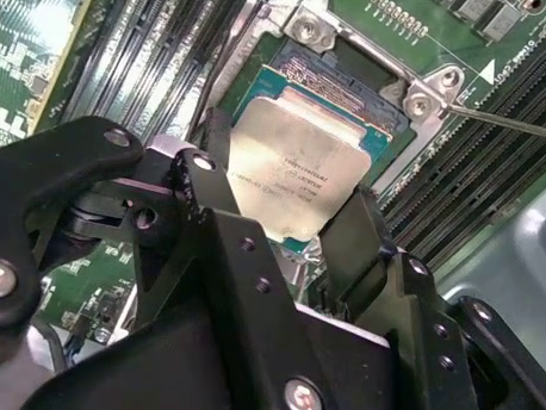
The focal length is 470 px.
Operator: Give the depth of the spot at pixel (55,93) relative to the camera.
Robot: 5.2in
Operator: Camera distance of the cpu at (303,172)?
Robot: 5.8in
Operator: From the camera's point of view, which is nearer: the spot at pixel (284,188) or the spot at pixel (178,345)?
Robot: the spot at pixel (178,345)
